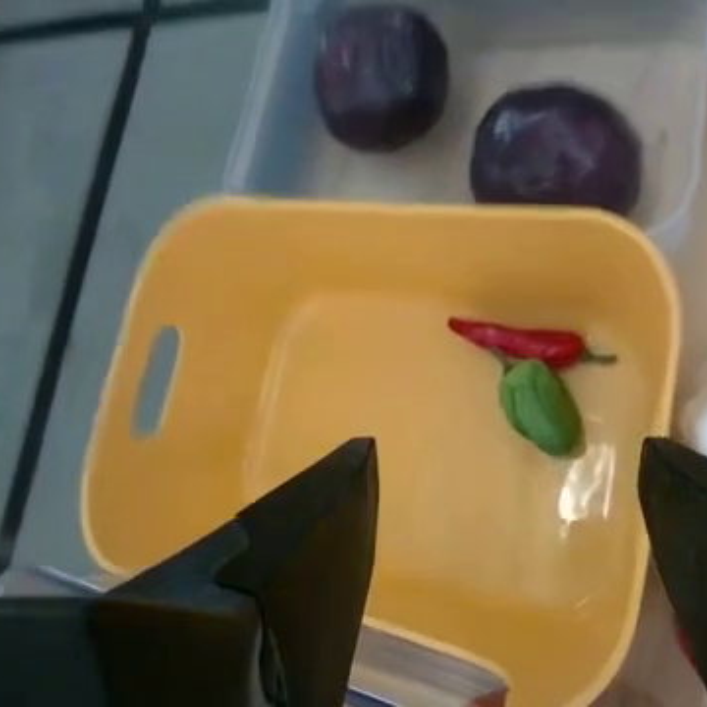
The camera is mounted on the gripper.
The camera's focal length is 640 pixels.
How far is it from the fingertips to the red chili @ (519, 338), in centimetres?
15.2 cm
Along the gripper's pointing direction, how far is the fingertip plane from the orange-yellow bin @ (307, 374), in centimetres?
18.7 cm
How far left or right of the fingertips is the orange-yellow bin @ (307, 374), in centimetres?
Left: 7.9 cm
